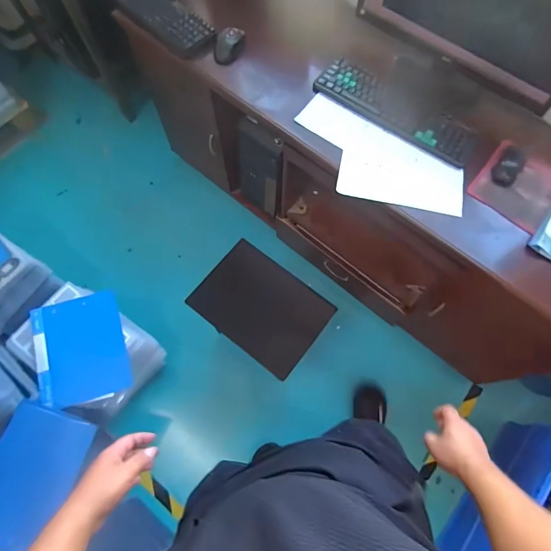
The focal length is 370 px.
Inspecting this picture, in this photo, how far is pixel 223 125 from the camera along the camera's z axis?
3.828ft

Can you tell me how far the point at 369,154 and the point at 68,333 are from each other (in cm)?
97.8

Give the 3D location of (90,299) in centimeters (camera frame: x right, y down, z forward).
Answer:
(-56.1, 7.2, 115.6)

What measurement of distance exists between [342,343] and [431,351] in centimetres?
31.7

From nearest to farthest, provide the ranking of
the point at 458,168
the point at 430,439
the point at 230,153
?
the point at 430,439, the point at 458,168, the point at 230,153

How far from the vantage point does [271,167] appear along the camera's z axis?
3.980ft

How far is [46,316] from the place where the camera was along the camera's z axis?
1.10 meters

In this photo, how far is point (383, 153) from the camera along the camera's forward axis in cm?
89.8

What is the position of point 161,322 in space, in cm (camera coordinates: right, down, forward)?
(-41.9, 17.4, 139.0)

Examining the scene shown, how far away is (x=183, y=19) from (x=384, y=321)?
112.1 centimetres

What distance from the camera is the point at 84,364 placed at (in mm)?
1127

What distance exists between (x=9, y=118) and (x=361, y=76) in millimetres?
1447

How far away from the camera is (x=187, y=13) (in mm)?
1011

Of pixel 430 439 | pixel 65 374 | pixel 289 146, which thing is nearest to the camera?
pixel 430 439

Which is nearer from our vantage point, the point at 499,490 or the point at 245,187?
the point at 499,490

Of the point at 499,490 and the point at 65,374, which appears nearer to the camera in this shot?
the point at 499,490

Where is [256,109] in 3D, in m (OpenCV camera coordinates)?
(-0.047, -0.417, 0.940)

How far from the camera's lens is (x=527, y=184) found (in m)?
0.87

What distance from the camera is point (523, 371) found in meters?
1.02

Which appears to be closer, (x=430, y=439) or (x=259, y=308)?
(x=430, y=439)

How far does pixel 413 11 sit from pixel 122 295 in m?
1.24

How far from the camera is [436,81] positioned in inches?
36.00

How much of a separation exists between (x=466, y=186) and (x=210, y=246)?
1.03m
